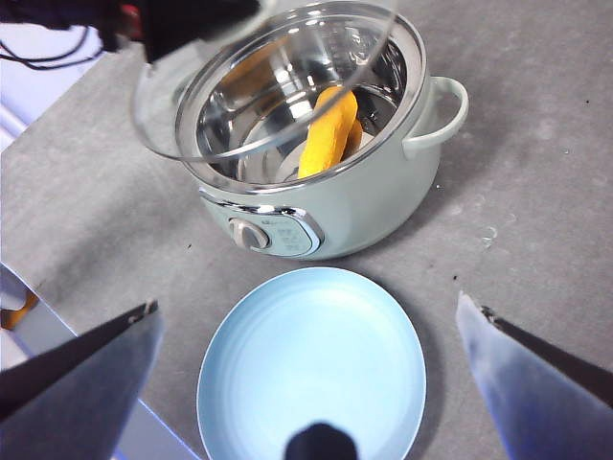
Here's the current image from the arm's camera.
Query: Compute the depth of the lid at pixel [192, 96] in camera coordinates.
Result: 17 inches
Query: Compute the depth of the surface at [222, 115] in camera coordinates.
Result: 18 inches
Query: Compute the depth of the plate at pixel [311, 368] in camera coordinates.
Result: 15 inches
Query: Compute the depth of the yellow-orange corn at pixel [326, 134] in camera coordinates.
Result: 16 inches
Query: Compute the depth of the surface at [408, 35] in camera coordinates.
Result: 15 inches
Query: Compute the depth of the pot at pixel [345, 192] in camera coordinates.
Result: 13 inches
